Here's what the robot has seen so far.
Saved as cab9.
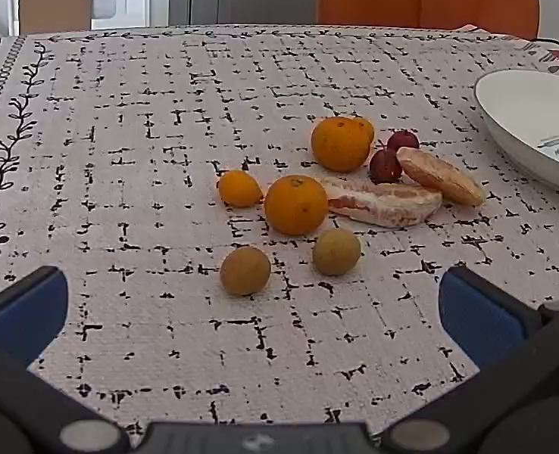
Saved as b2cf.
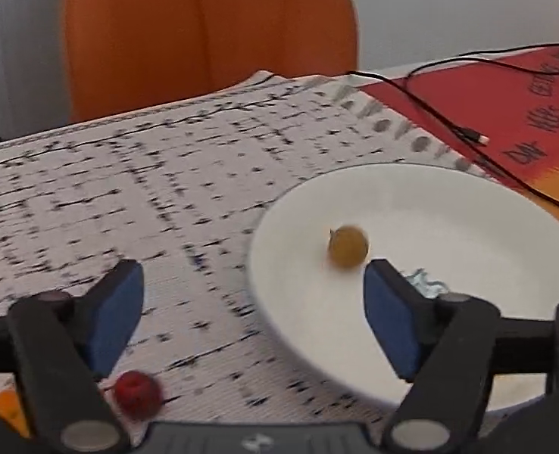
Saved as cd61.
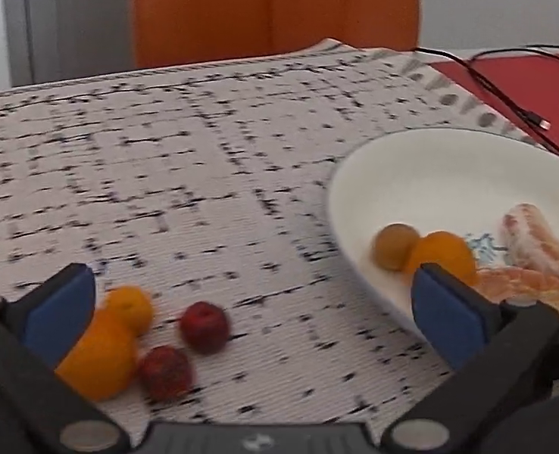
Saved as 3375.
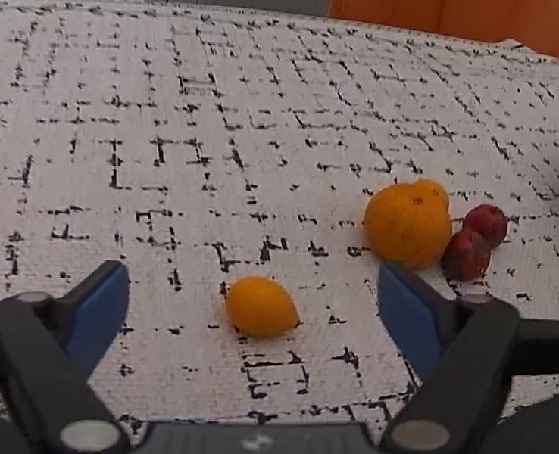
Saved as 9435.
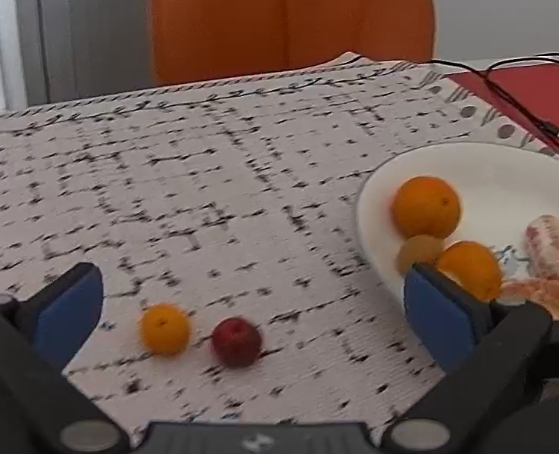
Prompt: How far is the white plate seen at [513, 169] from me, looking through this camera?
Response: 0.38 meters

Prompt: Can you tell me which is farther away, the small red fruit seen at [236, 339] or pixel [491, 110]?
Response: pixel [491, 110]

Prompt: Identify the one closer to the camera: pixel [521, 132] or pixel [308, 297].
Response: pixel [308, 297]

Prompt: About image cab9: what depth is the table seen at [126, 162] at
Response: 0.38 meters

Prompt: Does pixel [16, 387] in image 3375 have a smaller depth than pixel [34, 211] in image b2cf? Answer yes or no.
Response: yes

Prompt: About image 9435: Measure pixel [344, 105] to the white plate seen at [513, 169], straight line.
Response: 0.17 meters

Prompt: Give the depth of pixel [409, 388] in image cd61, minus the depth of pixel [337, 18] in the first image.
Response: -0.58 meters

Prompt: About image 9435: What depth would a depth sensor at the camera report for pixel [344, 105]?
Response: 0.49 meters

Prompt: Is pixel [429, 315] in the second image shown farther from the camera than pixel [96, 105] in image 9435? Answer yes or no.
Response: no

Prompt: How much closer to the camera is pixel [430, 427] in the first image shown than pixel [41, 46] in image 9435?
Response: 1.45 meters

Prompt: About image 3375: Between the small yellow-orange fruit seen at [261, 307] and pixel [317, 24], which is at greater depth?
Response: pixel [317, 24]

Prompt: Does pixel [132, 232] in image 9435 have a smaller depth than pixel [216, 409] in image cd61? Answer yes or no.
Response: no

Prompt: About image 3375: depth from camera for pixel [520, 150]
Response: 0.39 meters

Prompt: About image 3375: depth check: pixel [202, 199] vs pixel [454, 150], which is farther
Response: pixel [454, 150]

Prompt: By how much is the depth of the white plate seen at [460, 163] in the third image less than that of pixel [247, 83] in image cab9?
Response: 0.14 meters

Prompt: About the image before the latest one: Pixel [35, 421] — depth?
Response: 0.07 meters

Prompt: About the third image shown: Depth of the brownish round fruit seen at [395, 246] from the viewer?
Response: 0.30 meters

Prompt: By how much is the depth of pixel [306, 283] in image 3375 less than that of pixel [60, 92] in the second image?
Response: 1.37 meters

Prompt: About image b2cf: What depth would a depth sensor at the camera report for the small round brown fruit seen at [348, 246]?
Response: 0.34 meters

